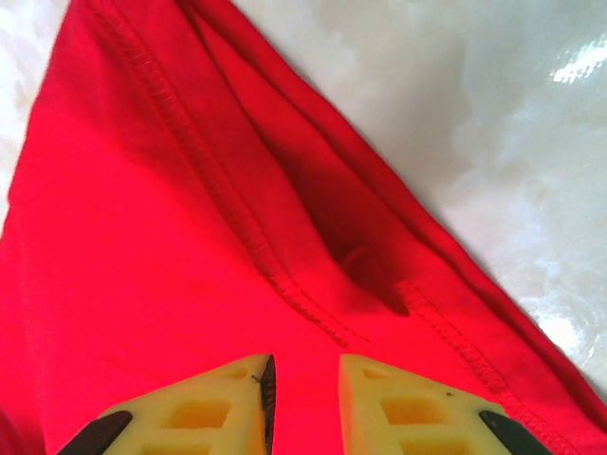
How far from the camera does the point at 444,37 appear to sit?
8.9 centimetres

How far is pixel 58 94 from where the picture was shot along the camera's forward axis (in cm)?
13.4

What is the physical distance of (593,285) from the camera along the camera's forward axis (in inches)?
3.91

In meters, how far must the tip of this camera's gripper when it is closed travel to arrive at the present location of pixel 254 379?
0.021

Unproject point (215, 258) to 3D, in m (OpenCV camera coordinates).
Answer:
(-0.033, 0.010, 0.141)

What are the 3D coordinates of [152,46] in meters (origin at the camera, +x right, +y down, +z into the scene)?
(-0.046, -0.056, 0.112)

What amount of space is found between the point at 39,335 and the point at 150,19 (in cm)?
18.0

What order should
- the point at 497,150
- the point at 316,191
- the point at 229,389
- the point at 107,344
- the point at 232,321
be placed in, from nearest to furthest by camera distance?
1. the point at 229,389
2. the point at 497,150
3. the point at 316,191
4. the point at 232,321
5. the point at 107,344

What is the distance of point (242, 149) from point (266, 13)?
38 mm

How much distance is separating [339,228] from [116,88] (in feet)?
0.287

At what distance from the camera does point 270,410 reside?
0.086 meters

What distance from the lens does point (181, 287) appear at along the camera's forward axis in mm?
155

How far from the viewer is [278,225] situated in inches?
4.77

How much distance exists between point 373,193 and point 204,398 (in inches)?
2.73

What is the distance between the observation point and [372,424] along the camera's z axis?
0.198 feet

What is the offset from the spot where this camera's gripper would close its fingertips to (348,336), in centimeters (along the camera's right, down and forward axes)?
(1.5, 0.1, 3.4)

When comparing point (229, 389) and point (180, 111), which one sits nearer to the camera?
point (229, 389)

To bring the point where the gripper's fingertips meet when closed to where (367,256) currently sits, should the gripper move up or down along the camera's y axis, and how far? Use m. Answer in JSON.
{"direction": "up", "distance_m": 0.028}

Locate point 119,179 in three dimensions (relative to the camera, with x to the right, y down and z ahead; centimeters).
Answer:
(-7.2, -2.0, 14.6)

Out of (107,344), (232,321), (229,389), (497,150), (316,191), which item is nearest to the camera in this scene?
(229,389)

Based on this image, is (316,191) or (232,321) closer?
(316,191)

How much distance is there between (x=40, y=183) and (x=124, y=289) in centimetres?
5.8

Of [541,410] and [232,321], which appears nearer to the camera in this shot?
[541,410]

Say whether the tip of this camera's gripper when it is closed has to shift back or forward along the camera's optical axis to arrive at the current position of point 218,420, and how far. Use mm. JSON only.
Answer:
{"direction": "back", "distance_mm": 24}

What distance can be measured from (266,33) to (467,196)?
0.072 meters

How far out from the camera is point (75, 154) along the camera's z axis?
0.146 metres

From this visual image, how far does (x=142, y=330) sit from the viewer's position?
0.170 meters
